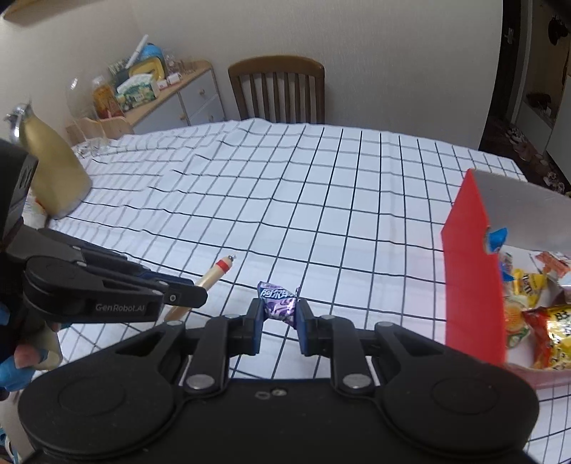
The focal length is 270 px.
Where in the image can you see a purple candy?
[278, 302]

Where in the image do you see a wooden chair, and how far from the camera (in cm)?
[278,93], 106.7 cm

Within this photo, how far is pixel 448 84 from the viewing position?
82.4cm

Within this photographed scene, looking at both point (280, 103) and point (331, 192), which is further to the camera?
point (280, 103)

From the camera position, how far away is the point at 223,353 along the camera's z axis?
70 mm

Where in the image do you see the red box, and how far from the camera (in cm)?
(471, 278), 19.9 cm

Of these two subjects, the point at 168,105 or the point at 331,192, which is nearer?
the point at 331,192

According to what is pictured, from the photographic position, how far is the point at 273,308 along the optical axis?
5.99 inches

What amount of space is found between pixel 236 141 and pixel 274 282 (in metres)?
0.34

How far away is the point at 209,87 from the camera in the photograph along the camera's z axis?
3.420 ft

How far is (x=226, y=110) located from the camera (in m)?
1.21

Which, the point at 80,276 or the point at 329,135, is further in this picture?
the point at 329,135

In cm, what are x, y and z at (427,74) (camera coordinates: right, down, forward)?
(62.2, -71.3, 82.9)

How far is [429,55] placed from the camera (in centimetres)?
75.6

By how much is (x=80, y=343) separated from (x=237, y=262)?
25.9 cm

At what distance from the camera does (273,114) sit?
1156mm

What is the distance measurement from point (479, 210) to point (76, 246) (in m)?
0.35

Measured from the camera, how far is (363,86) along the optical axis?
3.188 ft

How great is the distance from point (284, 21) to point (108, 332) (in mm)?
1179

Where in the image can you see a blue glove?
(14,368)

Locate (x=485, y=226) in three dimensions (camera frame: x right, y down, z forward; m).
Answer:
(0.181, -0.015, 0.184)
